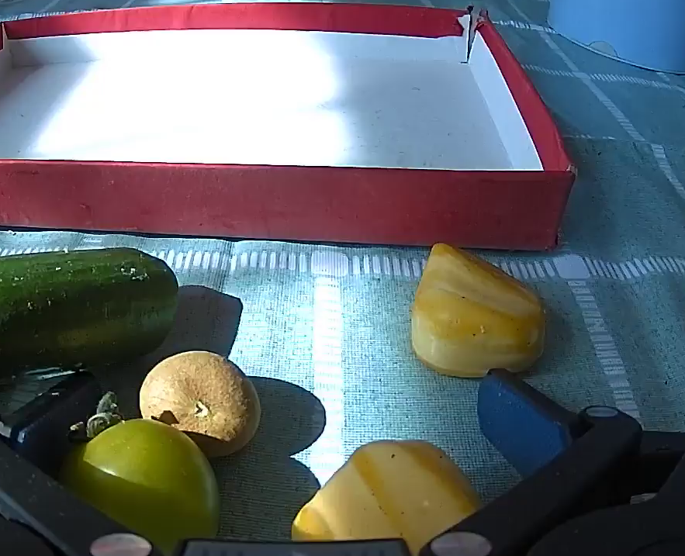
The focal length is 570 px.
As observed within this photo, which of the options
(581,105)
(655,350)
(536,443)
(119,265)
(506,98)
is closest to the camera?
(536,443)

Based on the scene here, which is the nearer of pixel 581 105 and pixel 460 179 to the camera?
pixel 460 179

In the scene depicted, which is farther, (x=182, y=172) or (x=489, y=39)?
(x=489, y=39)

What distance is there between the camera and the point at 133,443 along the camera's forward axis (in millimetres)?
97

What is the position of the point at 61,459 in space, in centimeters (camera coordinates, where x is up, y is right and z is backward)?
(-3.5, -5.2, -9.6)

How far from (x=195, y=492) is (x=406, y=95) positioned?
0.822 ft

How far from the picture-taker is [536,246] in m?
0.206

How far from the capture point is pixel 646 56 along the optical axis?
0.396 meters

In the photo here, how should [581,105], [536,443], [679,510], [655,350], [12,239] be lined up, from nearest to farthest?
[679,510] < [536,443] < [655,350] < [12,239] < [581,105]

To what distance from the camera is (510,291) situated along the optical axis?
0.162 meters

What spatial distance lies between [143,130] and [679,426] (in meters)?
0.256

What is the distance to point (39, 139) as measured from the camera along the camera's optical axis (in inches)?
9.98

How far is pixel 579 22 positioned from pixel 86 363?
445 mm

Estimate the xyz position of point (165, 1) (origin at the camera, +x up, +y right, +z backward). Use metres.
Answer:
(0.244, -0.154, -0.455)

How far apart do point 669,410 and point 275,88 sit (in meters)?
0.245

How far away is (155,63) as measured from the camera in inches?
12.45

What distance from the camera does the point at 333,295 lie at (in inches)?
7.49

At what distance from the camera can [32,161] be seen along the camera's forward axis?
0.180 metres

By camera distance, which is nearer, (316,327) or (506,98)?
(316,327)

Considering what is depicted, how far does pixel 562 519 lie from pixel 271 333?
0.121 metres

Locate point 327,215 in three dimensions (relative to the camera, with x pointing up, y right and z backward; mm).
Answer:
(21, -5, -196)

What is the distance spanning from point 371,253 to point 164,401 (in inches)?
3.98

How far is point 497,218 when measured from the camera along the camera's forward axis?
0.197 m
